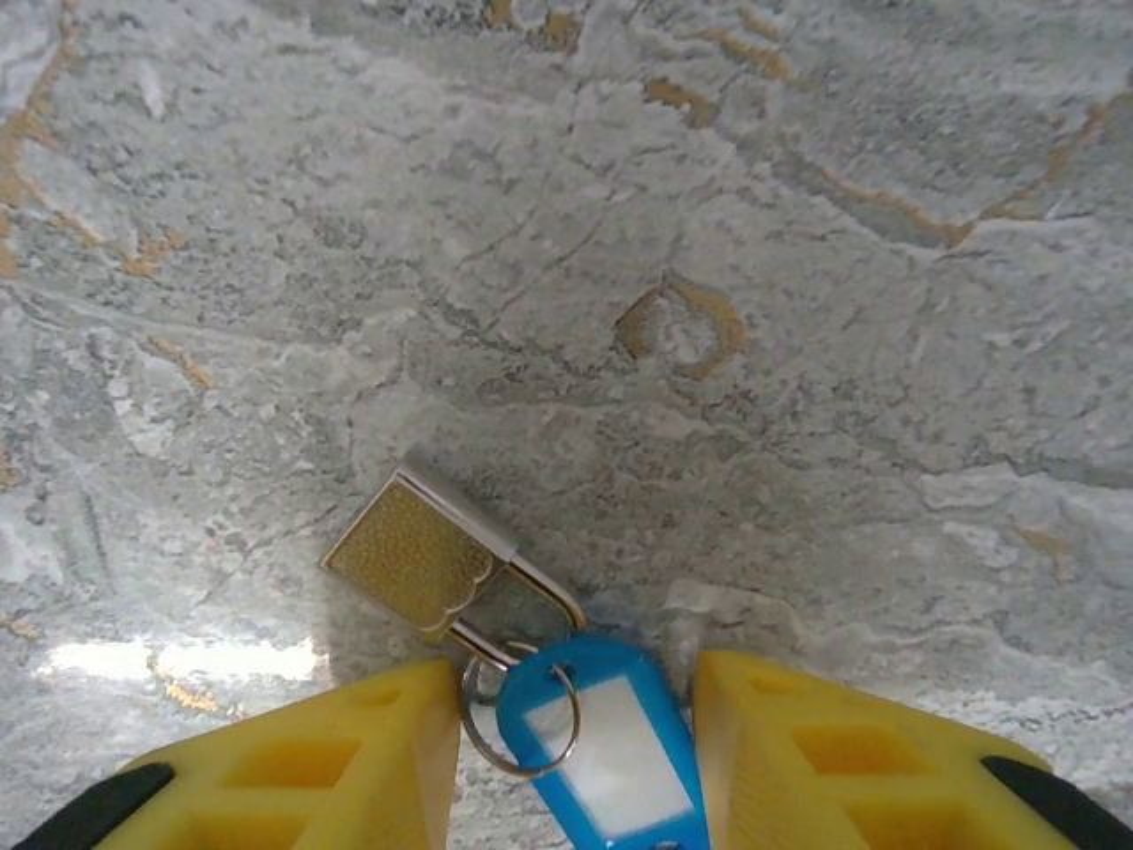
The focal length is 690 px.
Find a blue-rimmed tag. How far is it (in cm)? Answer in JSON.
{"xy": [624, 792], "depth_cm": 9.4}
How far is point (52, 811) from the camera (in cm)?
10.0
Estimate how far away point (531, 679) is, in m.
0.09
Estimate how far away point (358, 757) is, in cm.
6.7
